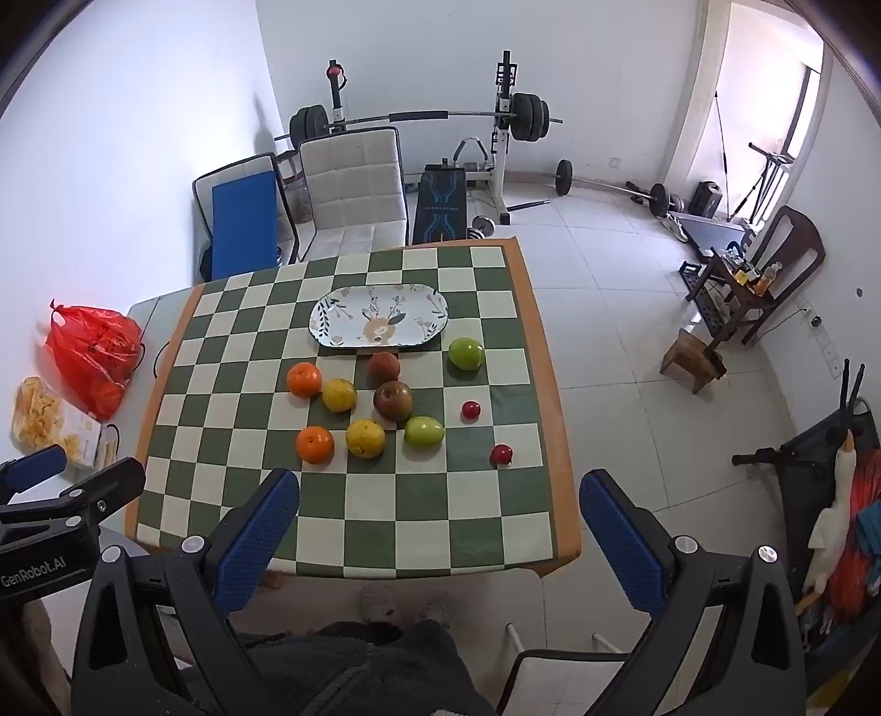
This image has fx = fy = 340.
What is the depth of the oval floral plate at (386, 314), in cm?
67.0
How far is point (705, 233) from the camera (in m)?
1.908
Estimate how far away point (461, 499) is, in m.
0.481
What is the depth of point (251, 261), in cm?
110.3
